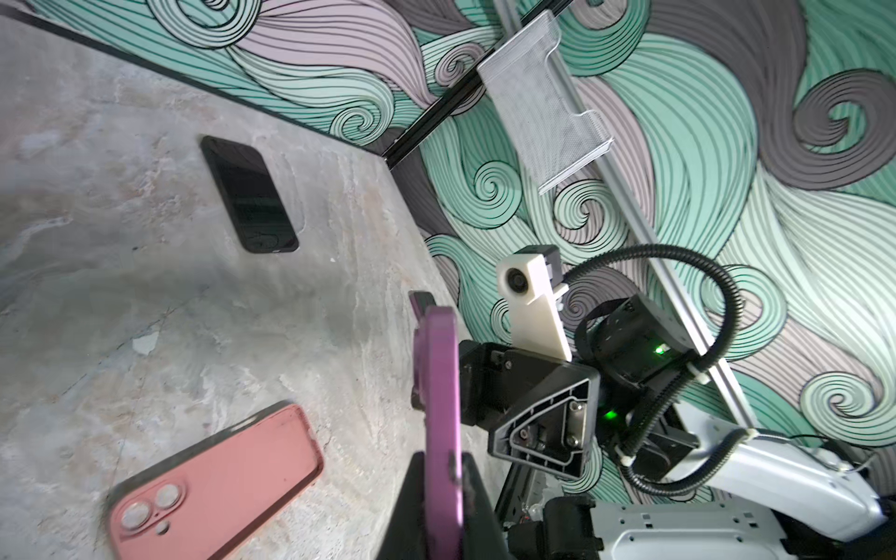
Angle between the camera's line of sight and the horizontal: 25°
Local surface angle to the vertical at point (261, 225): 87°
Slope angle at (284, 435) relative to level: 1°
